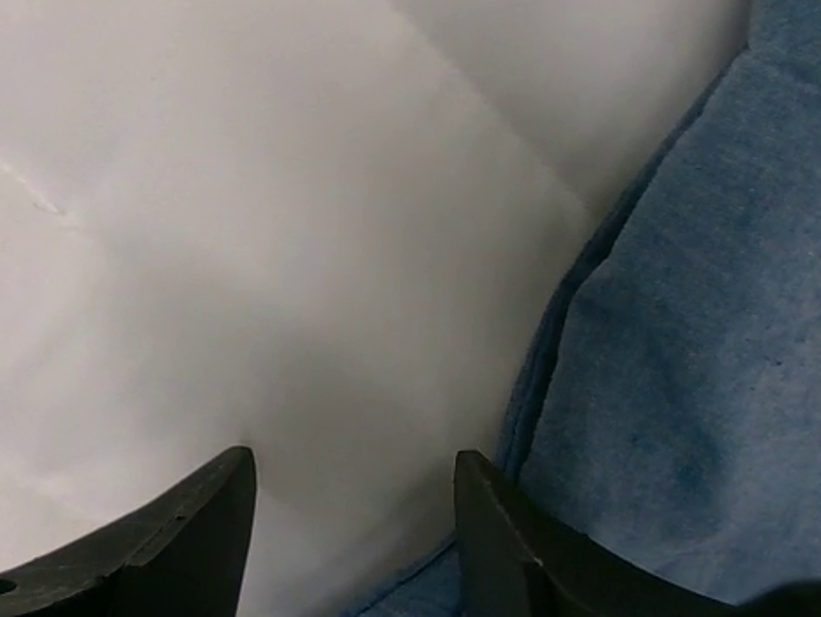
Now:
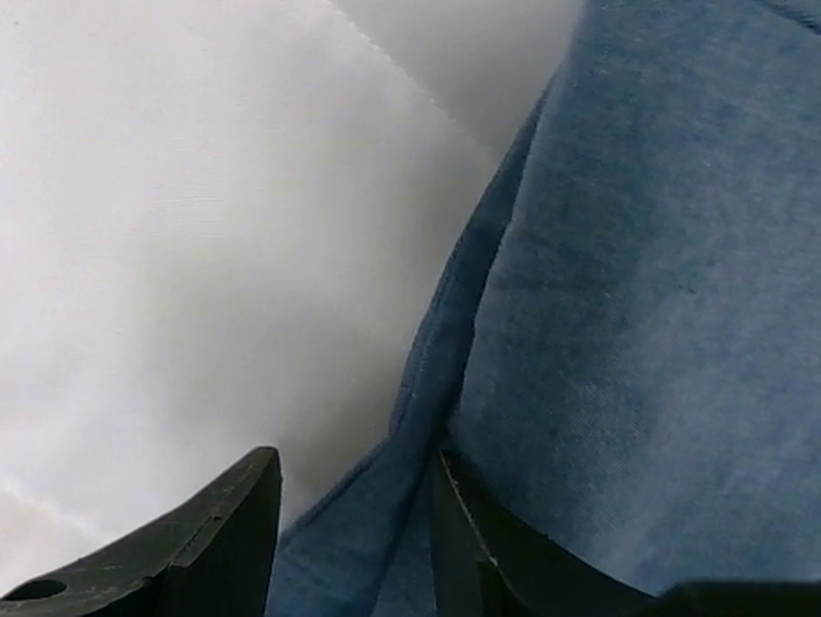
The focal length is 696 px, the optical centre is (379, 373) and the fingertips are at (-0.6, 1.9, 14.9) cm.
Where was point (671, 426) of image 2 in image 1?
[745, 483]
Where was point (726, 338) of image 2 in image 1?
[810, 406]
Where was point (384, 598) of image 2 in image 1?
out of view
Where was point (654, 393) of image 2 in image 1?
[731, 454]
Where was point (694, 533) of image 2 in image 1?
[767, 584]
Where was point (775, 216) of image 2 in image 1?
out of view
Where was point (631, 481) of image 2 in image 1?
[696, 527]
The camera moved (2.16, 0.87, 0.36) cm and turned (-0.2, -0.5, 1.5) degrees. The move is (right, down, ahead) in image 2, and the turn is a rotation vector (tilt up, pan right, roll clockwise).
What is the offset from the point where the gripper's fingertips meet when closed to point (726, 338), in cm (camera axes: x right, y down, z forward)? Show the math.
Match in image 1: (810, 406)
Lens distortion: small
Corrected for the turn = (810, 406) rotated by (0.2, 0.5, -1.5) degrees = (819, 392)
Shift in x = 819 − 726 = 93 px
Pixels from centre = 819 − 379 = 440 px
Depth = (focal length × move right − pixels from centre × move ahead) ÷ shift = (696 × 2.16 − 440 × 0.36) ÷ 93 = (1503.36 − 158.4) ÷ 93 = 1344.96 ÷ 93 = 14.5 cm
Right of the camera = (x − centre x) × depth ÷ focal length = (726 − 379) × 14.5 ÷ 696 = 7.2 cm
Down from the camera = (y − centre y) × depth ÷ focal length = (338 − 373) × 14.5 ÷ 696 = -0.7 cm
From the fingertips = (right, down, depth) − fingertips = (7.2, -0.7, 14.5) − (-0.6, 1.9, 14.9) = (7.8, -2.6, -0.4) cm
Between the fingers? no
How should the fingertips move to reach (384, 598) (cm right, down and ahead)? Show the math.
Match in image 1: out of view, so can't triangulate
Depth ≈ 16.1 cm
Right of the camera = (x − centre x) × depth ÷ focal length = (384 − 379) × 16.1 ÷ 696 = 0.1 cm
Down from the camera = (y − centre y) × depth ÷ focal length = (598 − 373) × 16.1 ÷ 696 = 5.2 cm
From the fingertips = (right, down, depth) − fingertips = (0.1, 5.2, 16.1) − (-0.6, 1.9, 14.9) = (0.7, 3.3, 1.2) cm
Between the fingers? no
